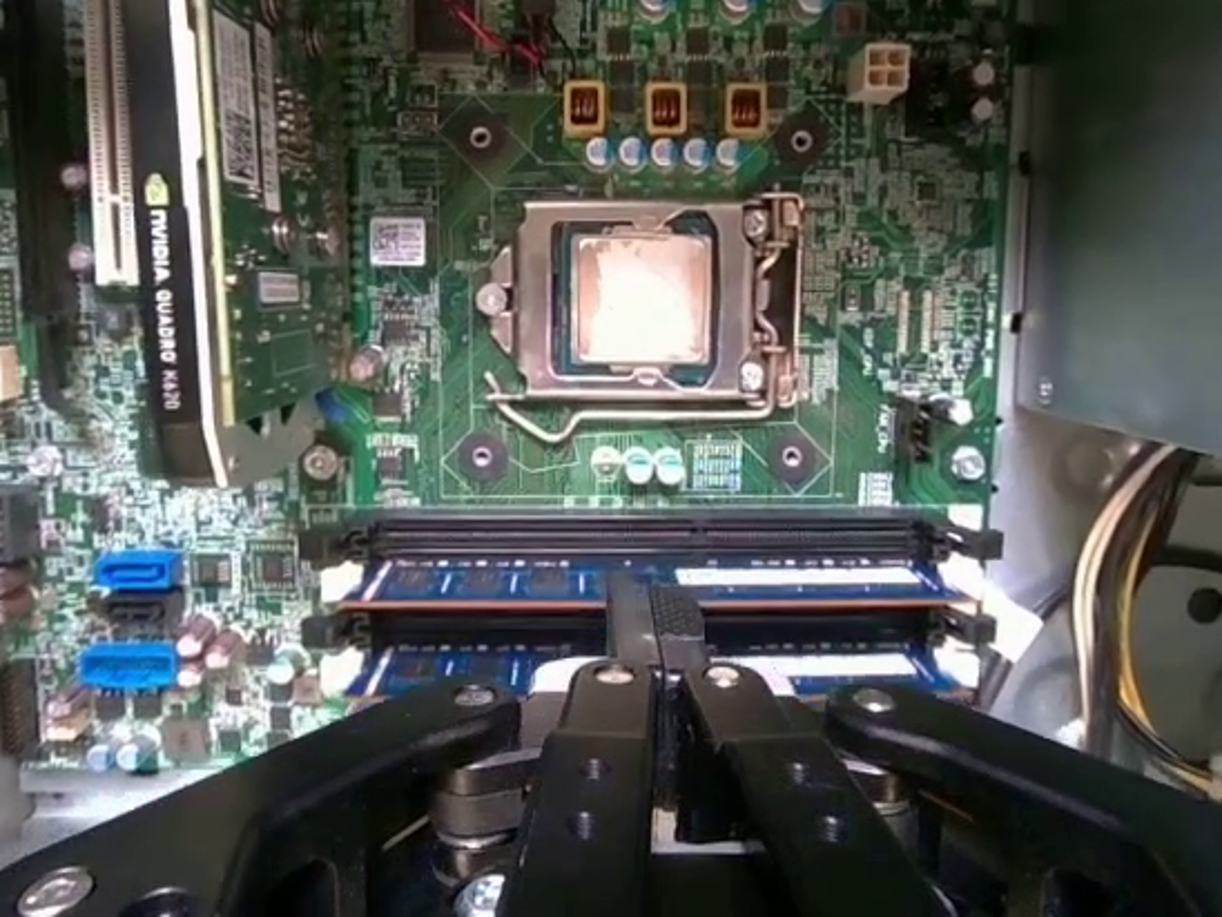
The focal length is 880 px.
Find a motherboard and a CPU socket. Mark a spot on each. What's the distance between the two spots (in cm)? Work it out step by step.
Motherboard: at (478, 179), depth: about 20.7 cm
CPU socket: at (616, 302), depth: about 20.6 cm
Offset across the image: about 4.3 cm
Depth offset = 20.7 - 20.6 = 0.1 cm
Distance = sqrt(offset across the image^2 + depth offset^2) = sqrt(4.3^2 + 0.1^2) = 4.3 cm
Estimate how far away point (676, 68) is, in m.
0.204
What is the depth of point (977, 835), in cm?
9.6
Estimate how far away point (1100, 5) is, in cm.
18.9
